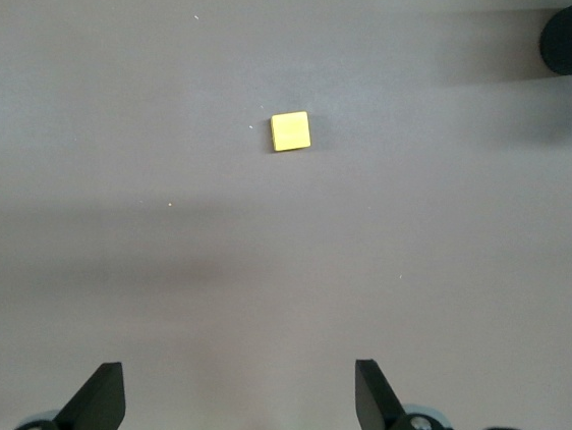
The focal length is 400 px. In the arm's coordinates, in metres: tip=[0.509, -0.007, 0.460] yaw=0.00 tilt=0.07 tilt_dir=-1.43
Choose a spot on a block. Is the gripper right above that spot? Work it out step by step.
Block: pixel (289, 130)
Where the gripper would land: (253, 209)
Offset right in the picture ≈ 0.054 m
Offset up in the picture ≈ 0.118 m
Picture right, in the arm's axes = (cos(yaw), sin(yaw)) = (cos(0.00), sin(0.00)) = (1.000, 0.000)
Picture up, in the arm's axes = (-sin(yaw), cos(yaw)) = (0.000, 1.000)
Move = offset right · picture right + offset up · picture up = 0.054 · (1.000, 0.000) + 0.118 · (0.000, 1.000) = (0.054, 0.118) m
Target = tip + move = (0.509, -0.007) + (0.054, 0.118) = (0.563, 0.111) m
Length of the move = √(0.054² + 0.118²) = 0.130 m
Lined up (within 0.02 m)? 0.130 ≥ 0.02, so no
